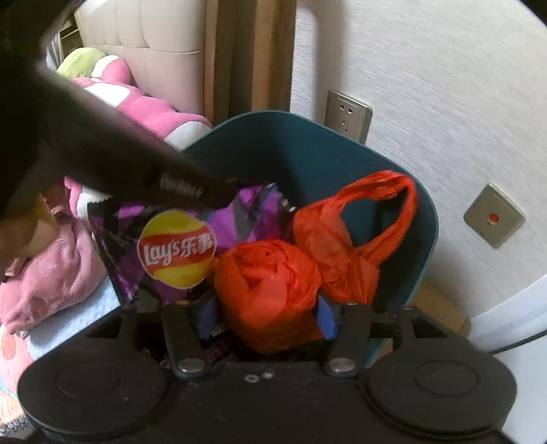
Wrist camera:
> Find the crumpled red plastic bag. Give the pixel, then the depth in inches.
[270, 290], 4.6 inches
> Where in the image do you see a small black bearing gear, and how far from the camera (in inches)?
I don't see a small black bearing gear.
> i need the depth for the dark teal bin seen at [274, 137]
About 10.4 inches from the camera.
